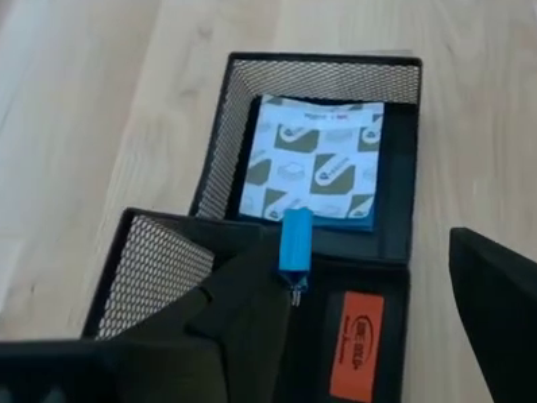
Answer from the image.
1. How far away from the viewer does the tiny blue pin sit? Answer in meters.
I'd estimate 0.092 m.
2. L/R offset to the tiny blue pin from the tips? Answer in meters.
It comes to 0.016 m left.
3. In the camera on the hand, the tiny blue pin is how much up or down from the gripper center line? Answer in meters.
Just 0.012 m up.
